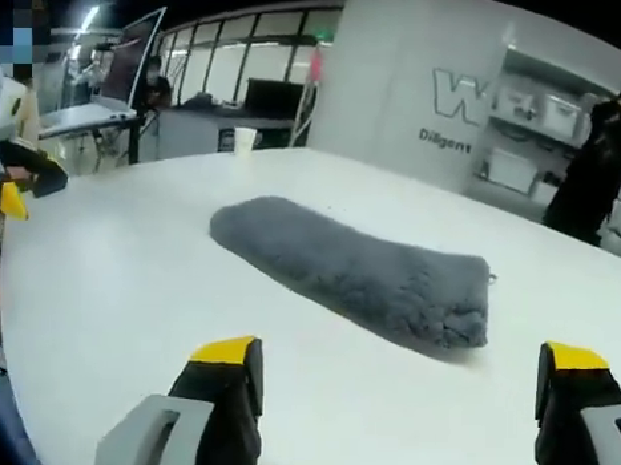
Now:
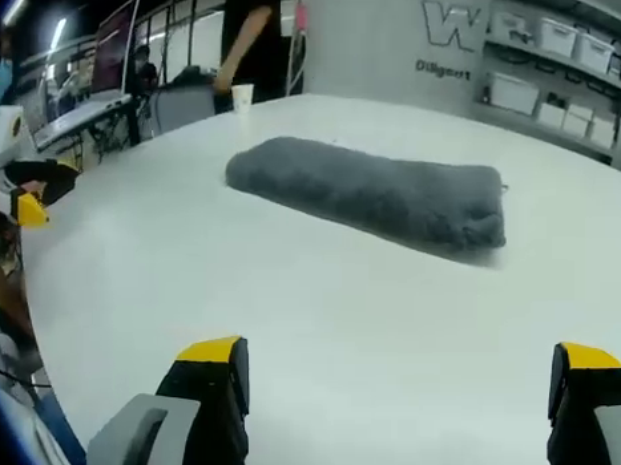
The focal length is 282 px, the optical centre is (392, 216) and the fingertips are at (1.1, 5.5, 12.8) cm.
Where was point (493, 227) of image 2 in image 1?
[474, 328]
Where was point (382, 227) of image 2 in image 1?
[360, 313]
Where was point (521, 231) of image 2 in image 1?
[505, 327]
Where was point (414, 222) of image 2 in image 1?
[394, 312]
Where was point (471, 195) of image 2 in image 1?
[455, 288]
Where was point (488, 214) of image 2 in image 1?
[470, 311]
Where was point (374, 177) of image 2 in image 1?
[359, 257]
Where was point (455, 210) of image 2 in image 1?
[437, 303]
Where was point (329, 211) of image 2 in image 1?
[307, 288]
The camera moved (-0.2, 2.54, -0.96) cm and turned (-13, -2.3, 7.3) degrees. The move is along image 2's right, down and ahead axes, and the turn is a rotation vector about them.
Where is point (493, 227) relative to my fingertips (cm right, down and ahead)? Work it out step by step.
In image 1: (474, 328)
Lens distortion: too large to triangulate
Depth ≈ 27.5 cm
Right of the camera ≈ 10.4 cm
Down from the camera ≈ 1.1 cm
From the fingertips = (right, down, depth) - fingertips = (10.4, 1.1, 27.5) - (1.1, 5.5, 12.8) = (9.3, -4.4, 14.7) cm
Between the fingers? no
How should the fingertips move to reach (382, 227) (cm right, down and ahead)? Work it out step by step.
In image 1: (360, 313)
Lens distortion: too large to triangulate
Depth ≈ 29.6 cm
Right of the camera = (x - centre x) * depth / focal length = (382 - 392) * 29.6 / 282 = -1.0 cm
Down from the camera = (y - centre y) * depth / focal length = (227 - 216) * 29.6 / 282 = 1.2 cm
From the fingertips = (right, down, depth) - fingertips = (-1.0, 1.2, 29.6) - (1.1, 5.5, 12.8) = (-2.1, -4.3, 16.8) cm
Between the fingers? no
